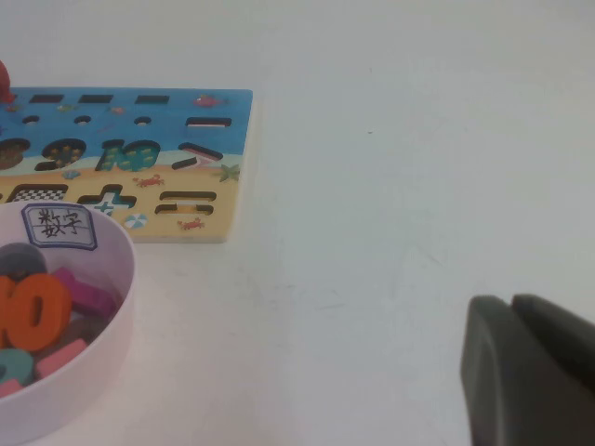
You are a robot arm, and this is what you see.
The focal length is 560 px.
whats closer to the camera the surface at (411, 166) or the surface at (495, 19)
The nearer one is the surface at (411, 166).
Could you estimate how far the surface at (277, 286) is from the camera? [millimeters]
It's 297 mm away.
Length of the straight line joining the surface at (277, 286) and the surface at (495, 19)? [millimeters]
About 402 mm apart.
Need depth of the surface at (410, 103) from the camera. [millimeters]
Estimated at 435 mm.
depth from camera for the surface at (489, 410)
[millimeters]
101 mm, roughly.
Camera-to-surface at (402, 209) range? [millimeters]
Approximately 341 mm.
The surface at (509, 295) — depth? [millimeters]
287 mm, roughly.
